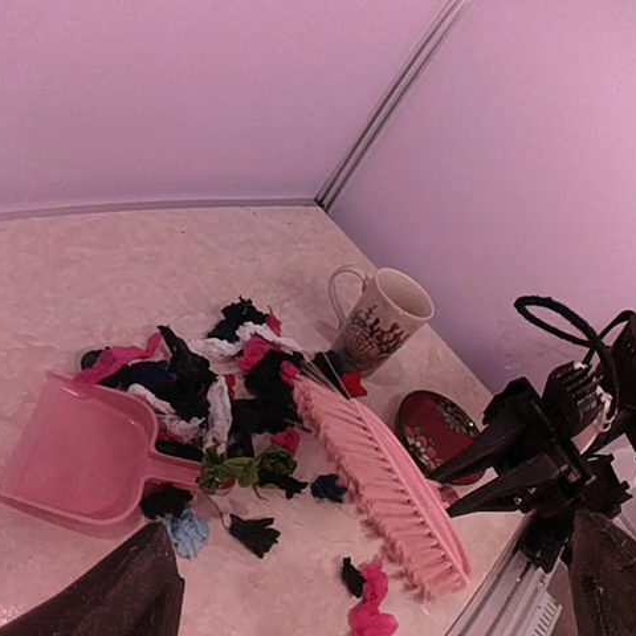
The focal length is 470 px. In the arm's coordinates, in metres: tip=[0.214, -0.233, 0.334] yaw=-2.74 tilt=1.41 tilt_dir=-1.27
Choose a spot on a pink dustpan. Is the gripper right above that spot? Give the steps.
Pink dustpan: at (82, 463)
Going straight down, the gripper lands: below the picture
Offset right in the picture ≈ -0.109 m
Offset up in the picture ≈ 0.164 m
Picture right, in the arm's axes = (cos(yaw), sin(yaw)) = (cos(-2.74), sin(-2.74)) = (-0.920, -0.391)
Picture up, in the arm's axes = (-sin(yaw), cos(yaw)) = (0.391, -0.920)
Move = offset right × picture right + offset up × picture up = -0.109 × (-0.920, -0.391) + 0.164 × (0.391, -0.920) = (0.164, -0.108) m
Goal = tip + move = (0.214, -0.233) + (0.164, -0.108) = (0.378, -0.341) m
Length of the move = √(0.164² + (-0.108)²) = 0.196 m
Lined up (within 0.02 m)? 0.196 ≥ 0.02, so no
